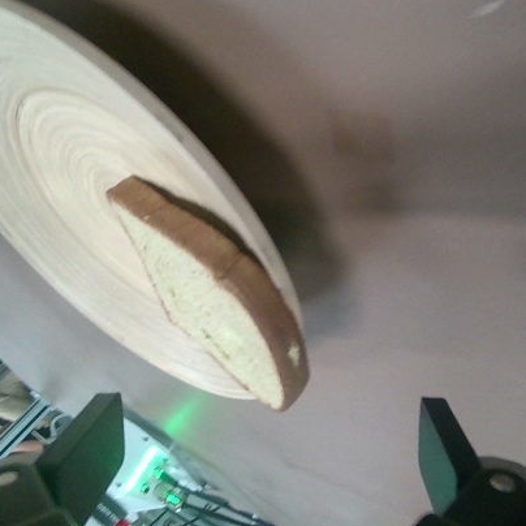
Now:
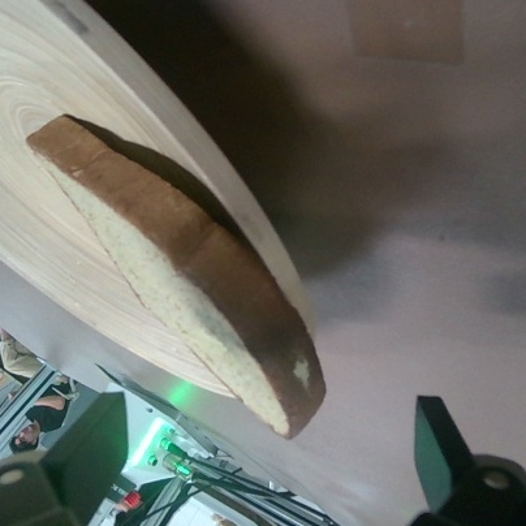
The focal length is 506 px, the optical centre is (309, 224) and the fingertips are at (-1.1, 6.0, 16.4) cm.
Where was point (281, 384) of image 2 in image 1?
[280, 360]
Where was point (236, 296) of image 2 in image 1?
[255, 299]
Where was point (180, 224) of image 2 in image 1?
[220, 253]
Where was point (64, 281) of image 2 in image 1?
[101, 303]
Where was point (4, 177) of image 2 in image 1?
[66, 217]
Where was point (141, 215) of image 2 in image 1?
[194, 246]
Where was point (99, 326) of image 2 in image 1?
[126, 341]
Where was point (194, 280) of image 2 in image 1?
[229, 288]
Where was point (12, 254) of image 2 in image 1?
[60, 279]
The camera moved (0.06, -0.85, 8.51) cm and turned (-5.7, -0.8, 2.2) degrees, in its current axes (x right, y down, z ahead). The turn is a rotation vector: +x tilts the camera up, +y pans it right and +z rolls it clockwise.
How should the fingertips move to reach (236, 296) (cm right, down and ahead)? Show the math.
Match in image 1: (255, 299)
Lens distortion: small
Corrected for the turn = (255, 299) rotated by (5.7, 0.8, -2.2) degrees = (265, 250)
Disparity in y = 250 − 296 = -46 px
Pixels from centre = 250 − 224 = 26 px
Depth = (focal length × move down − pixels from centre × move ahead) / disparity = (506 × (-0.85) − 26 × 8.51) / (-46) = (-430.1 − 221.26) / (-46) = -651.36 / (-46) = 14.2 cm
Right of the camera = (x − centre x) × depth / focal length = (236 − 309) × 14.2 / 506 = -2.0 cm
Down from the camera = (y − centre y) × depth / focal length = (296 − 224) × 14.2 / 506 = 2.0 cm
From the fingertips = (right, down, depth) − fingertips = (-2.0, 2.0, 14.2) − (-1.1, 6.0, 16.4) = (-0.9, -4.0, -2.2) cm
Between the fingers? no
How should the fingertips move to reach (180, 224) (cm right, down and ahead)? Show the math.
Match in image 1: (220, 253)
Lens distortion: small
Corrected for the turn = (220, 253) rotated by (5.7, 0.8, -2.2) degrees = (228, 206)
Disparity in x = 228 − 180 = 48 px
Pixels from centre = 228 − 309 = -81 px
Depth = (focal length × move right − pixels from centre × move ahead) / disparity = (506 × 0.06 − (-81) × 8.51) / 48 = (30.36 − (-689.31)) / 48 = 719.67 / 48 = 15.0 cm
Right of the camera = (x − centre x) × depth / focal length = (180 − 309) × 15.0 / 506 = -3.8 cm
Down from the camera = (y − centre y) × depth / focal length = (224 − 224) × 15.0 / 506 = 0.0 cm
From the fingertips = (right, down, depth) − fingertips = (-3.8, 0.0, 15.0) − (-1.1, 6.0, 16.4) = (-2.7, -6.0, -1.4) cm
Between the fingers? no
